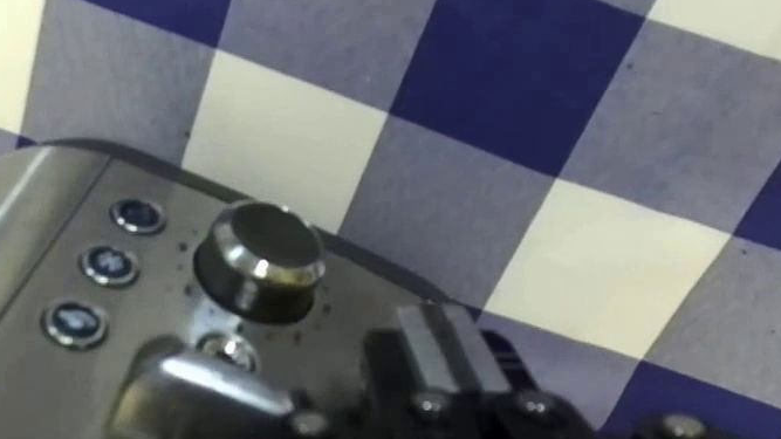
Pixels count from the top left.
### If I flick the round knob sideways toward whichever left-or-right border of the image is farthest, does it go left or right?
Right.

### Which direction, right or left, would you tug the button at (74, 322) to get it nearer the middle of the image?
Right.

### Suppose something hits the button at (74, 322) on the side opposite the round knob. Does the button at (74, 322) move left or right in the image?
Right.

